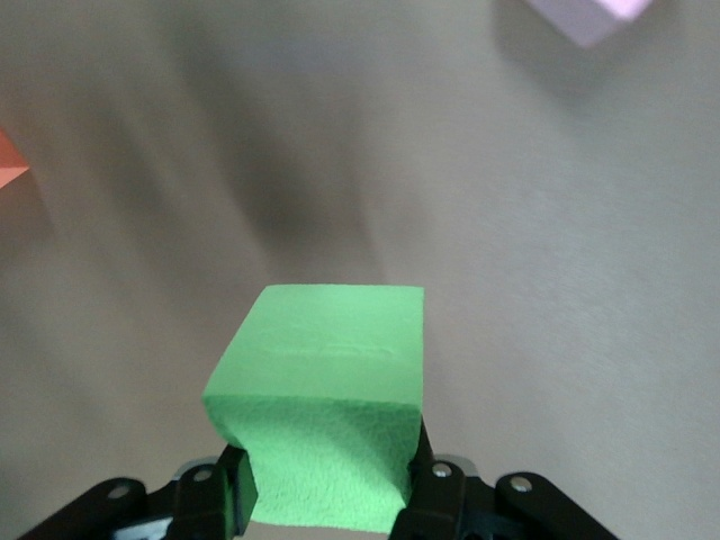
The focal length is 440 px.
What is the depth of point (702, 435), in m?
0.267
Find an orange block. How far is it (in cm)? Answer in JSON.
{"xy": [14, 163], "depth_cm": 28.2}
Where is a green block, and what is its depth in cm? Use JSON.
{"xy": [313, 388], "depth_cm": 11.0}
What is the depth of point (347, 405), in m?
0.107
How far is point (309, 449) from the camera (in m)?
0.117
